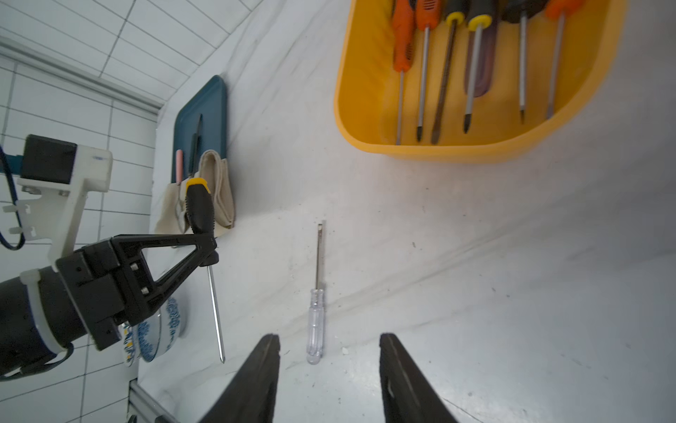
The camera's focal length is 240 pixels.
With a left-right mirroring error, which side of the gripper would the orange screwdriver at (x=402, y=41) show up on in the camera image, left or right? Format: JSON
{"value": "left"}
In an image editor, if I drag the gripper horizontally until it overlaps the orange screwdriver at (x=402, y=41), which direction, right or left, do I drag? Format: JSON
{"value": "right"}
